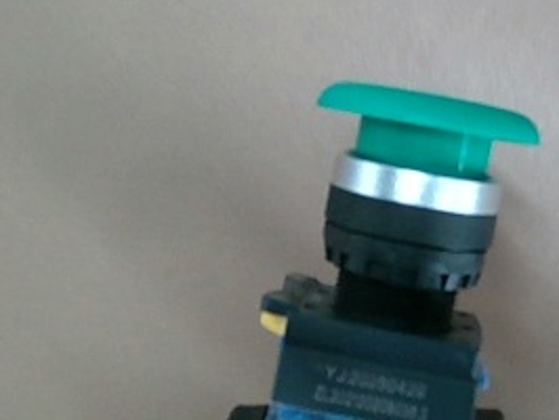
How far off is the spot at pixel 330,408 from the button at 389,309?
18 mm
How far off is the spot at pixel 343,343 from the spot at pixel 181,30?
133 mm
How far off is the spot at pixel 404,353 from the spot at pixel 555,303?
102 mm
How far off is the spot at pixel 291,133 from the spot at pixel 30,3?
84 mm
